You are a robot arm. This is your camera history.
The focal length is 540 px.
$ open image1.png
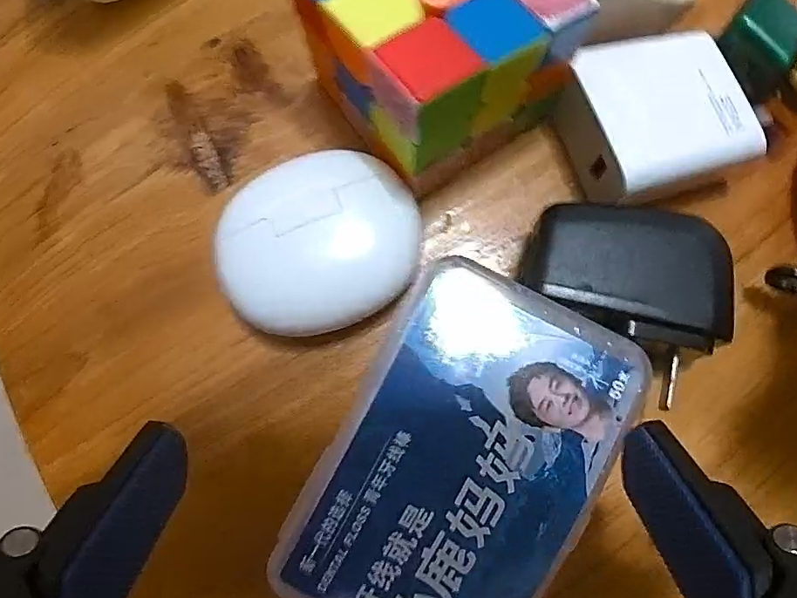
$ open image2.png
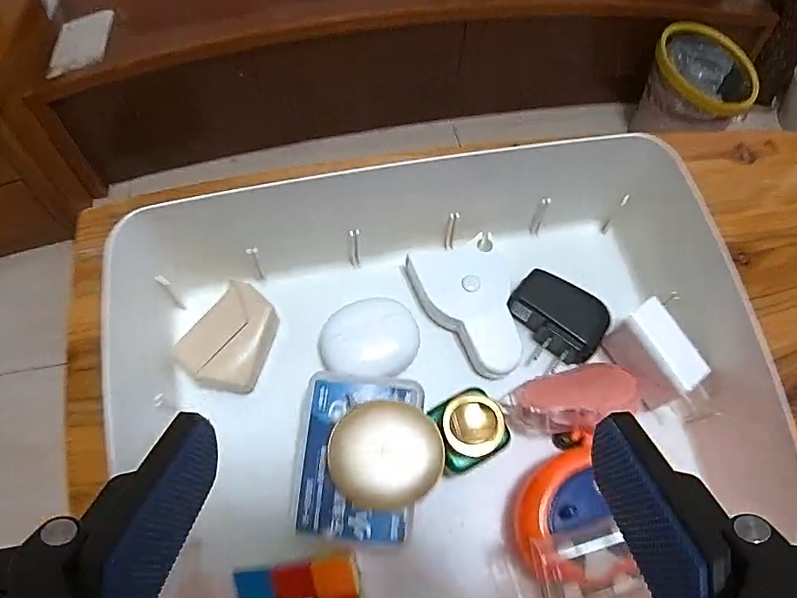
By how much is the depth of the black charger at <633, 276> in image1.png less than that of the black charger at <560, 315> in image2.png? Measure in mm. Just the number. 172
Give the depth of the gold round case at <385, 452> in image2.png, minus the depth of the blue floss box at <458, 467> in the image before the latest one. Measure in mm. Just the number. 130
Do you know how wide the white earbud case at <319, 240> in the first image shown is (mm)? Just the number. 54
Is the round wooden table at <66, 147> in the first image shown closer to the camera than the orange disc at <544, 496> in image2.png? yes
